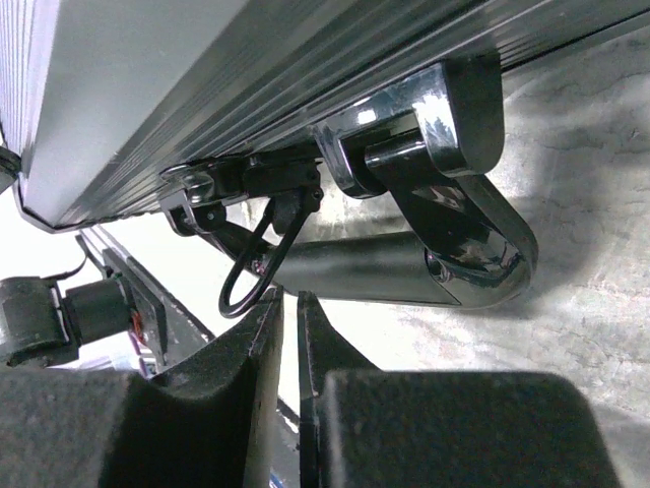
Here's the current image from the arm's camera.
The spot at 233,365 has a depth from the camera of 3.2in.
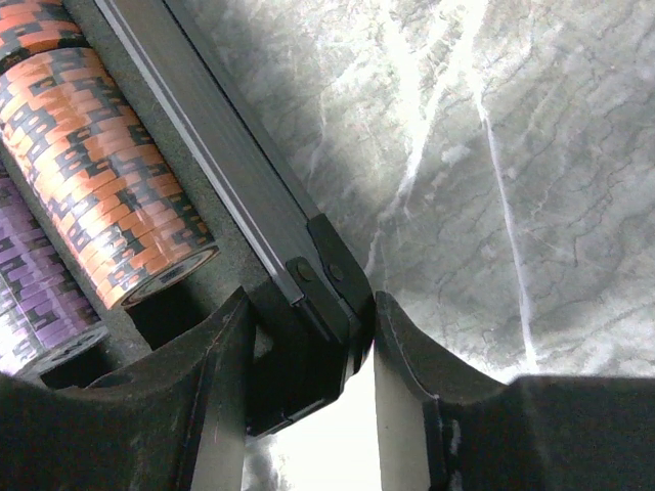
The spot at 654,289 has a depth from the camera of 5.1in.
